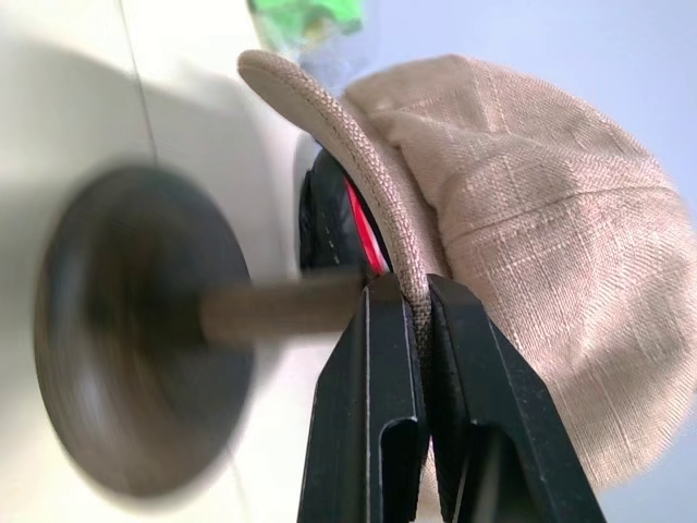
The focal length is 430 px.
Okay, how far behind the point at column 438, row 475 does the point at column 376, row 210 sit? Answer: Approx. 21 mm
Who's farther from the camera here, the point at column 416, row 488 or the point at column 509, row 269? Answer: The point at column 509, row 269
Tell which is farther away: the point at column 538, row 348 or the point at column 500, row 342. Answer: The point at column 538, row 348
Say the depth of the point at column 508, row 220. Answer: Approx. 110 mm
